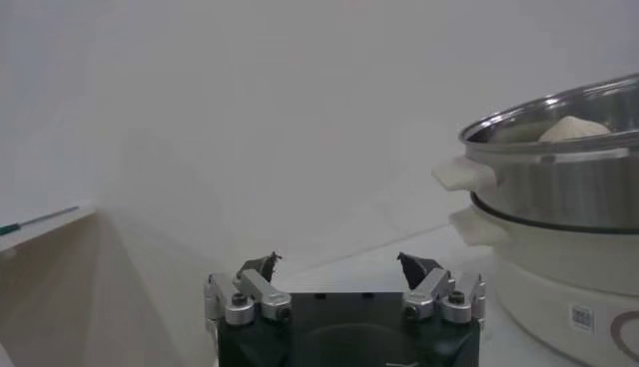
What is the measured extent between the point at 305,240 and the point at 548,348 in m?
0.434

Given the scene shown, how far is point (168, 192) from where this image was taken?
2.042 ft

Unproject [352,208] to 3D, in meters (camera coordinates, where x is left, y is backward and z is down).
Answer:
(-0.066, -0.657, 0.040)

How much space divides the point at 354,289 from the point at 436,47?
1.502 feet

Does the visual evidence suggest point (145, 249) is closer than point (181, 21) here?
No

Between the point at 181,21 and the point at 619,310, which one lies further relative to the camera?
the point at 181,21

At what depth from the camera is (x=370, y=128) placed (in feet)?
2.045

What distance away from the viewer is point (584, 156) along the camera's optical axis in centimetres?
23.1

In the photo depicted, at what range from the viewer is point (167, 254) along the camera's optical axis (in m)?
0.652

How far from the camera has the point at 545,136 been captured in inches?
16.02

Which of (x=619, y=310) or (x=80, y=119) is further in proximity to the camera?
(x=80, y=119)

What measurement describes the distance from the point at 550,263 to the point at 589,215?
0.058m

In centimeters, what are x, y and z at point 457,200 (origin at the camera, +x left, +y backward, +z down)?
(-28.1, -66.8, 2.4)

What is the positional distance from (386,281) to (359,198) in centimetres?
17.2

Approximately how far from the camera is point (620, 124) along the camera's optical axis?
0.412 m

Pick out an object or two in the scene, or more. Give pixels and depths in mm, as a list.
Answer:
- steamer (559, 188): 251 mm

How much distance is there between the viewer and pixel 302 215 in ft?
2.142

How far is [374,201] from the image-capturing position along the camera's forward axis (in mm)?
657
